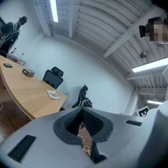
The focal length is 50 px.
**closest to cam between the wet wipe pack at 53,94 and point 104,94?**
The wet wipe pack at 53,94

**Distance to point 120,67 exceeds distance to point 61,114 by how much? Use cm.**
Approx. 207 cm

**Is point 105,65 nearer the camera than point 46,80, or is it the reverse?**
Point 46,80

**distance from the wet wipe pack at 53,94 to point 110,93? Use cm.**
Approx. 218 cm

